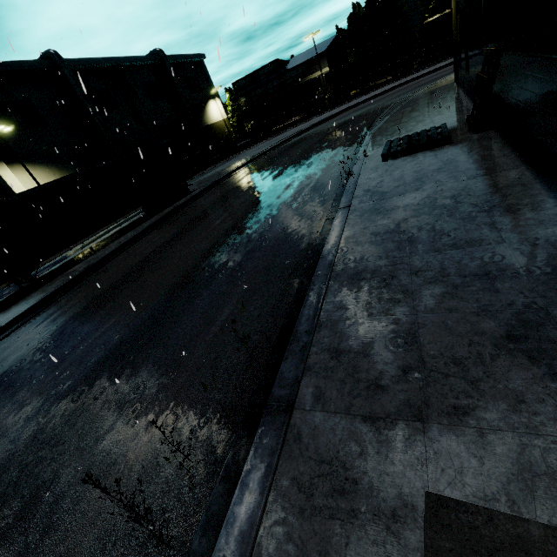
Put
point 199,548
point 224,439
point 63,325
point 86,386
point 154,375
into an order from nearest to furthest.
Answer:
point 199,548 < point 224,439 < point 154,375 < point 86,386 < point 63,325

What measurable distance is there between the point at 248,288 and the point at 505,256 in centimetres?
442

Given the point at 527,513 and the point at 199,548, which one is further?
the point at 199,548

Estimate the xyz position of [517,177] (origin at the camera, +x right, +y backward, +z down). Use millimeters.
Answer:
(4544, -5297, -1928)

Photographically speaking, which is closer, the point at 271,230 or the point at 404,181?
the point at 404,181

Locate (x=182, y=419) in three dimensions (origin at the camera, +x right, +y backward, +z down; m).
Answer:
(-1.31, -3.78, 1.92)

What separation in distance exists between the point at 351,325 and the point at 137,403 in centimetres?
352

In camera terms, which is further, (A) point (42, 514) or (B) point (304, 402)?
(A) point (42, 514)

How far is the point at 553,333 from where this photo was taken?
266cm

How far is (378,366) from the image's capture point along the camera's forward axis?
120 inches

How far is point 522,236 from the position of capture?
154 inches

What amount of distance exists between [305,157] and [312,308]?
14.8 meters

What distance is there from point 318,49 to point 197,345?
2471 inches

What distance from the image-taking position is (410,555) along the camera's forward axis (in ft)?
5.99

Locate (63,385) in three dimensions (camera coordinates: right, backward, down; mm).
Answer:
(-4300, -5582, 2154)

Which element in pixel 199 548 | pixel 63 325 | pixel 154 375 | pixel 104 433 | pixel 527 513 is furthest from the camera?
pixel 63 325

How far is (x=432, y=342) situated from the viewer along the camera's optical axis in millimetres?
3053

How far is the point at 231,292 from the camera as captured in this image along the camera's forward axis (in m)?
6.23

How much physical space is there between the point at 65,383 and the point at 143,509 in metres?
3.92

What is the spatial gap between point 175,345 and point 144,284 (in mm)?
4270

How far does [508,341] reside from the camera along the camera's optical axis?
2754mm

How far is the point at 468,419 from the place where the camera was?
7.65ft

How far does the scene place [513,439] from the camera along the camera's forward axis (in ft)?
6.97
